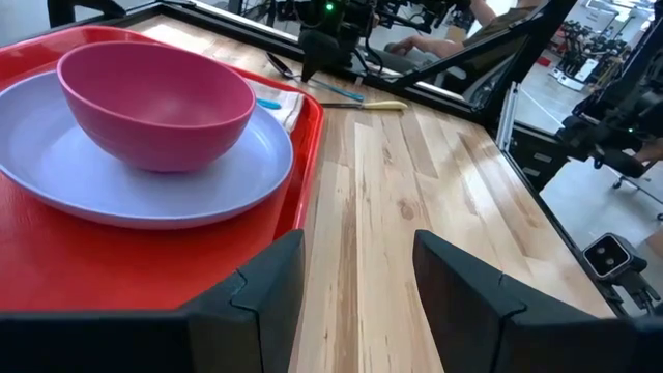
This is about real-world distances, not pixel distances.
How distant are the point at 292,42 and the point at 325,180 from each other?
463 mm

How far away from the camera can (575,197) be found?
2.906 metres

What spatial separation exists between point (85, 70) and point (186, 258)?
0.594 feet

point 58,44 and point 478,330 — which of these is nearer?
point 478,330

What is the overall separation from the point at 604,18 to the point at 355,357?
18.287 ft

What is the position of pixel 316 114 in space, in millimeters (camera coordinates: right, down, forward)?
(-25, -108, 484)

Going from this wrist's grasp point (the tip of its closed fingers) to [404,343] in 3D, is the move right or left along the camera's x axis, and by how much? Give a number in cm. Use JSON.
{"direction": "right", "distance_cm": 4.6}

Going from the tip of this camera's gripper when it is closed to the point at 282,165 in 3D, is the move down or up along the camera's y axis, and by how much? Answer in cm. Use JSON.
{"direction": "up", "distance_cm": 4.4}

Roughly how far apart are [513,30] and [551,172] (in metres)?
0.367

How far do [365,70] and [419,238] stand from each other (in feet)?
2.238

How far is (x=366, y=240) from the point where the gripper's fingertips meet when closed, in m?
0.237

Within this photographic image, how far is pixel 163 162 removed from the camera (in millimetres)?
265

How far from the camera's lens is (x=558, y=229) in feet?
1.633

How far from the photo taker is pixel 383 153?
1.660 feet

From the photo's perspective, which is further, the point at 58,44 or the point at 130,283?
the point at 58,44

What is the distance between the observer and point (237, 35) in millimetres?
693

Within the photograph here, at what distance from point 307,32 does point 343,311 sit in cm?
41.5

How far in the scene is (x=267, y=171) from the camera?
0.345m

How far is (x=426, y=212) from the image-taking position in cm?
41.8

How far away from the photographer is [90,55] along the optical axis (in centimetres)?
28.2

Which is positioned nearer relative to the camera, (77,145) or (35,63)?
(77,145)

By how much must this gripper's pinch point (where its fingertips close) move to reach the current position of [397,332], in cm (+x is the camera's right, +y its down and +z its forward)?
(4.1, 9.6, 16.0)

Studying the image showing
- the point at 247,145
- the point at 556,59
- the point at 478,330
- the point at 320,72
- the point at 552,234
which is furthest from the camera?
the point at 556,59

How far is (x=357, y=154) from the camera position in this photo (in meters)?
0.478

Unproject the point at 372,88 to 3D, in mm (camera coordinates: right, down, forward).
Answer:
(84, -218, 723)

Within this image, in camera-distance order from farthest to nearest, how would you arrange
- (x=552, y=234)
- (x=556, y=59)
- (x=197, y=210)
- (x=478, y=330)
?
1. (x=556, y=59)
2. (x=552, y=234)
3. (x=197, y=210)
4. (x=478, y=330)

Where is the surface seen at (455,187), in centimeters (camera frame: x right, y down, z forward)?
(18.1, -0.4, 49.9)
